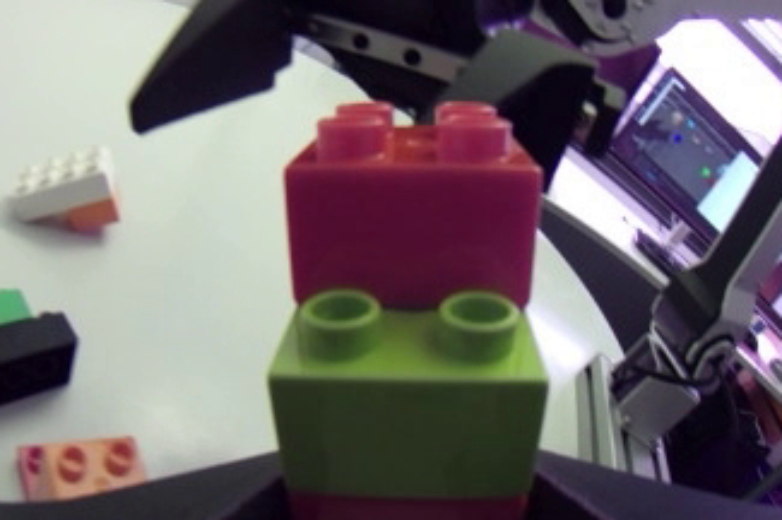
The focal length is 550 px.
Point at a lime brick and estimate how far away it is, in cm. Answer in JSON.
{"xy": [403, 386], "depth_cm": 6.8}
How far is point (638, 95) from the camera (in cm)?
161.2
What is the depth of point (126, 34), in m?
0.562
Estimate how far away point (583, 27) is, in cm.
27.4
